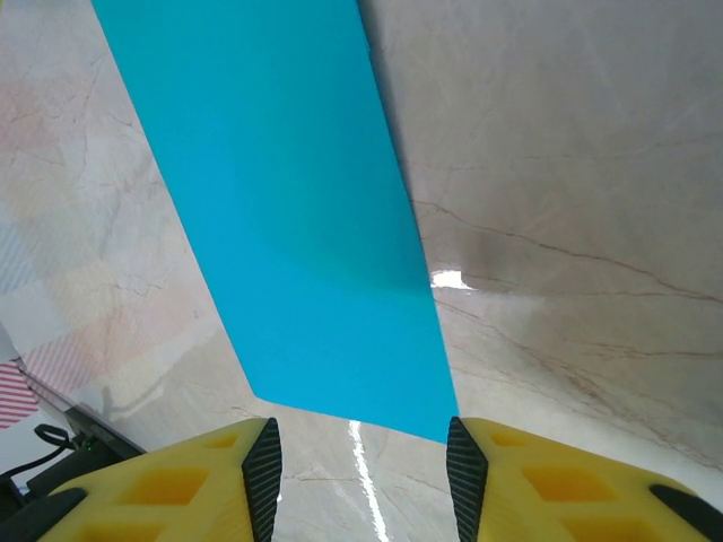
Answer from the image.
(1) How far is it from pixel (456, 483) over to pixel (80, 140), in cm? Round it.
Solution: It's about 21 centimetres.
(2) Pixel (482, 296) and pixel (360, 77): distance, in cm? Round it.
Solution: Somewhere around 6 centimetres.
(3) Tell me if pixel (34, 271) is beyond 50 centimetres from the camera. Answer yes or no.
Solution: No.
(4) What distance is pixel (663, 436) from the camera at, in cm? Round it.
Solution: Approximately 9 centimetres.
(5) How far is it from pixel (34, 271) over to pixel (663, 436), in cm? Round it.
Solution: 40 centimetres or so.
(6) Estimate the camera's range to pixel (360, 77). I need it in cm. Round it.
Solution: The depth is 10 centimetres.
